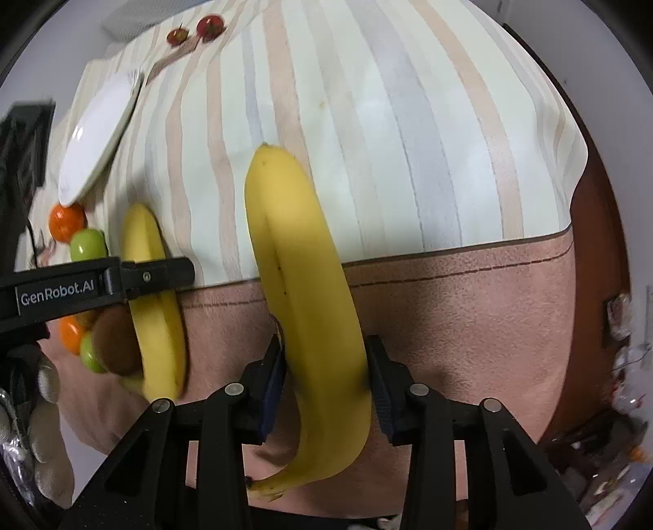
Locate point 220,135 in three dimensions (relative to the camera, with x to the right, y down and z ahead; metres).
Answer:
(-0.064, -0.087, 0.129)

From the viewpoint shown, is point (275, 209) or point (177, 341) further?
point (177, 341)

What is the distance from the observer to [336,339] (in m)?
0.094

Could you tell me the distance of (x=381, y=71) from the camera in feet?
0.303

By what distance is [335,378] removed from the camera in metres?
0.093

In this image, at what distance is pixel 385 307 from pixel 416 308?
16mm

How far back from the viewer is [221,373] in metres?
0.151

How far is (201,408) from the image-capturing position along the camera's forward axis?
0.221 ft

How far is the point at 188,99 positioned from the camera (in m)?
0.134

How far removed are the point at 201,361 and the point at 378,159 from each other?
0.556 feet

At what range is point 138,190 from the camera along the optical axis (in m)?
0.155

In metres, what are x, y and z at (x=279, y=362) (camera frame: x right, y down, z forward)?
(-0.019, 0.036, 0.099)

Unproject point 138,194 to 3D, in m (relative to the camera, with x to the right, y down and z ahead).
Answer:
(-0.150, -0.066, 0.155)

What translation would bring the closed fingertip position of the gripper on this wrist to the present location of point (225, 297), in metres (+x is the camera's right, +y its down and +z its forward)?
(-0.060, -0.023, 0.014)

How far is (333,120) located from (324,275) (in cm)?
8.0

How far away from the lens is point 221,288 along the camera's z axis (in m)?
0.144

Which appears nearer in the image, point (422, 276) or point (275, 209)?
point (275, 209)

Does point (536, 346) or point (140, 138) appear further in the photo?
point (140, 138)

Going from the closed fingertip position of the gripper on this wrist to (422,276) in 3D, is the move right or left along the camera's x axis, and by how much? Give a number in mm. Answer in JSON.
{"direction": "right", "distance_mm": 47}

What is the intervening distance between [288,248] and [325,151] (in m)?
0.060

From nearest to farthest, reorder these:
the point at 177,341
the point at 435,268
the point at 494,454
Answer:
the point at 494,454 → the point at 435,268 → the point at 177,341

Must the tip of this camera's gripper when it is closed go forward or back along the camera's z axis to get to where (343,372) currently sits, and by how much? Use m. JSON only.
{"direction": "back", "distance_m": 0.035}

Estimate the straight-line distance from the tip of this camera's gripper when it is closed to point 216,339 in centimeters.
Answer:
7.3

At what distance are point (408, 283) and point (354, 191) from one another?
5.2 cm

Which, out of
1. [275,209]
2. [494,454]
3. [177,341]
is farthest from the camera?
[177,341]

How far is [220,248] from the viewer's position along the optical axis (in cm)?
13.8

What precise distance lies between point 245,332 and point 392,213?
0.342 feet
